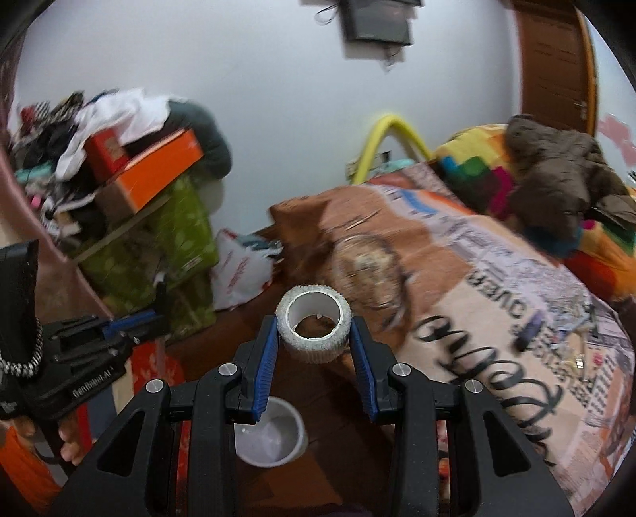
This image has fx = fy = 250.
When the surface at x=219, y=167 and the surface at x=275, y=165 are compared by distance to the camera, the closer is the surface at x=219, y=167.
A straight line from the surface at x=465, y=216 to the surface at x=309, y=413 would be 69.7 cm long.
The depth of the surface at x=506, y=236 is 40.9 cm.
The segment joining the surface at x=506, y=236 and the surface at x=361, y=120 has a length of 102.3 cm.
The additional distance from the camera to the surface at x=361, y=120, beyond the surface at x=465, y=216, is 66.8 cm.
